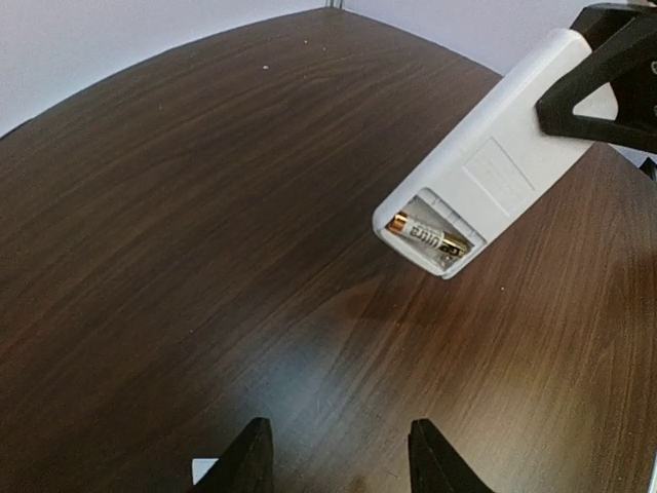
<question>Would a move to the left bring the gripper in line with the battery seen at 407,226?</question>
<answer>No.</answer>
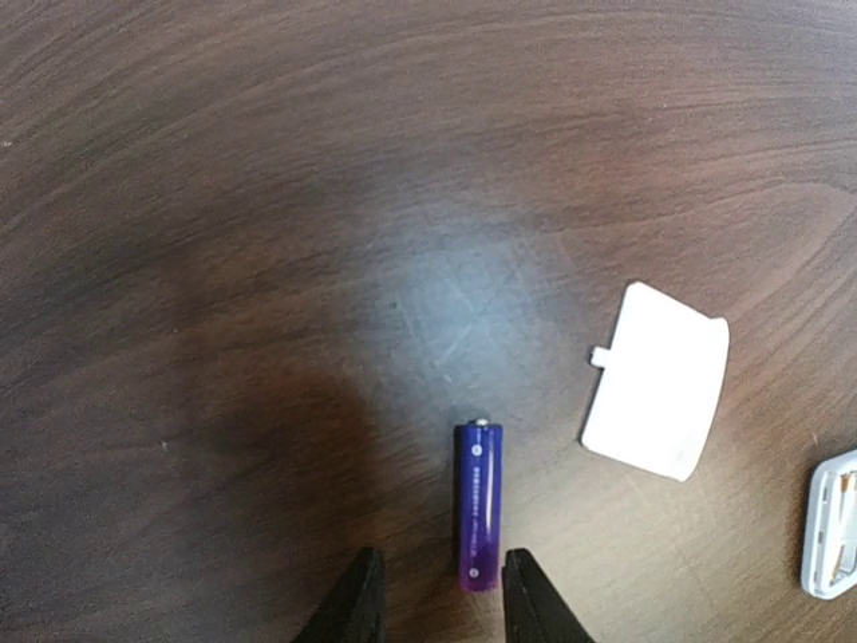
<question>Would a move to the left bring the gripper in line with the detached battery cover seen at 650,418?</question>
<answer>No.</answer>
